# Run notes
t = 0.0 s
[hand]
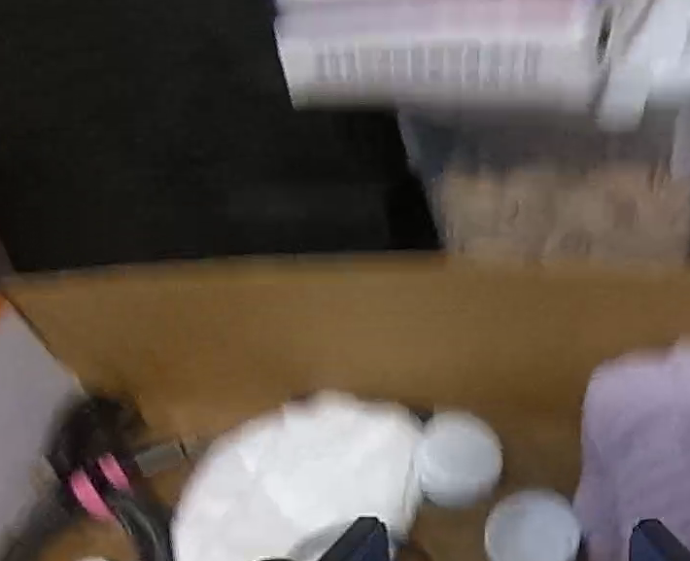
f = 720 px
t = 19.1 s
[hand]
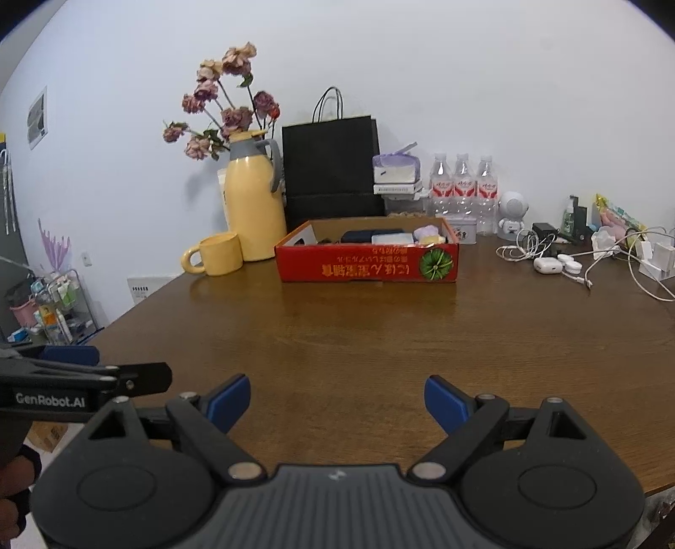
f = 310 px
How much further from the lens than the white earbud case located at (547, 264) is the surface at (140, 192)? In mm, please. 528 mm.
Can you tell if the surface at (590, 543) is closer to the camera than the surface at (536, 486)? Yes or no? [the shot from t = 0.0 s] Yes.
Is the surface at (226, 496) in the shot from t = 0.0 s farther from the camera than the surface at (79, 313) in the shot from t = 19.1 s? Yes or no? No.
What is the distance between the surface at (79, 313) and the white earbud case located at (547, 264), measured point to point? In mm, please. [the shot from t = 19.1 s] 2298 mm.
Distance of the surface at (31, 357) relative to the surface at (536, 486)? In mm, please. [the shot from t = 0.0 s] 226 mm.
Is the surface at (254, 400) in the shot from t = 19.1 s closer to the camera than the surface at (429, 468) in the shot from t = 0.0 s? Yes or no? No.
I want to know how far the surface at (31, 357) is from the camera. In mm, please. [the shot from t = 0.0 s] 308 mm.
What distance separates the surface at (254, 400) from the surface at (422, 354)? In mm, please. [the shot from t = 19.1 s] 195 mm.
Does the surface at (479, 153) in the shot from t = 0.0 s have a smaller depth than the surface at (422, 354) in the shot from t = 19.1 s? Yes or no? Yes.
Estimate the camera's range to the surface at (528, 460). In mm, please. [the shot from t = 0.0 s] 234 mm.
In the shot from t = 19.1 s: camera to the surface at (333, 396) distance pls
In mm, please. 306 mm.
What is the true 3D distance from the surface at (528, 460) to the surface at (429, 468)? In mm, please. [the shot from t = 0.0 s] 34 mm.
